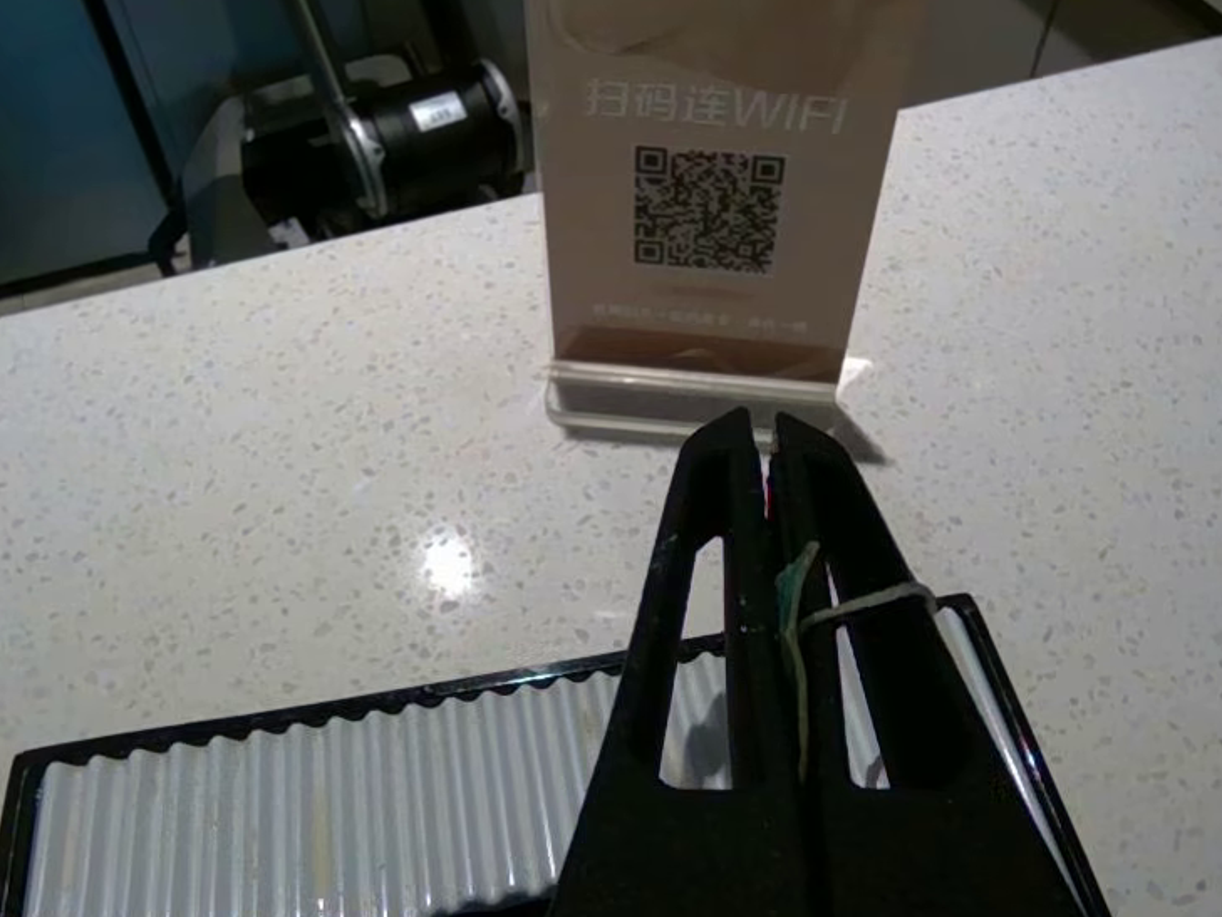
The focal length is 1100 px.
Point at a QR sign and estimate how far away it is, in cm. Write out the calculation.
Pixel: (708, 190)
Edge pixels: (634, 204), (778, 215)
Size in the image = sqrt((778 - 634)**2 + (215 - 204)**2) = 144 px
Real size ~ 4.3 cm
Depth = focal length * real size / size in the image = 1100 * 4.3 / 144 = 32.8 cm
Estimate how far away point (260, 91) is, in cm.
154.7
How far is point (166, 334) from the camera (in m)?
0.398
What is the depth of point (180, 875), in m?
0.131
